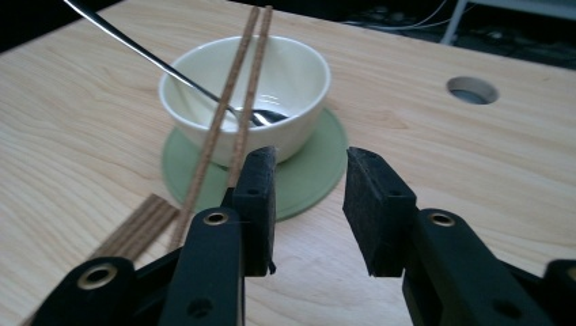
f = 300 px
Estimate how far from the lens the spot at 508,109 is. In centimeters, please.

28.6 centimetres.

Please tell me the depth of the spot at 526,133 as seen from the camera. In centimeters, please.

26.3 centimetres.

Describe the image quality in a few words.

Slightly soft and grainy

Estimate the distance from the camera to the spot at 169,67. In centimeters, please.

21.9 centimetres.

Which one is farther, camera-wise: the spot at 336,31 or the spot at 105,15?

The spot at 105,15.

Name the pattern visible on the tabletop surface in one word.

Woodgrain

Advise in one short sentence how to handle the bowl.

Take out the spoon and chopsticks first, then grip the bowl firmly by its rim.

